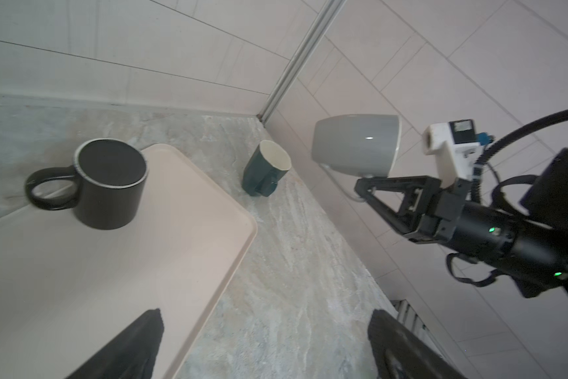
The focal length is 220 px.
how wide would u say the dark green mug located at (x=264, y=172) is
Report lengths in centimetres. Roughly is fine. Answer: 8 centimetres
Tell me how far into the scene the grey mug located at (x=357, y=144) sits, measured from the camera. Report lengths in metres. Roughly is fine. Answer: 0.28 metres
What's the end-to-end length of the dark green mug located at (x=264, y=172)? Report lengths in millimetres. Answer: 129 millimetres
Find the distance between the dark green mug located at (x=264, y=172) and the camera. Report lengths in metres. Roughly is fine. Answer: 0.47 metres
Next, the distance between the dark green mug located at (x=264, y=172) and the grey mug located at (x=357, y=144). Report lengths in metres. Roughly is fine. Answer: 0.23 metres
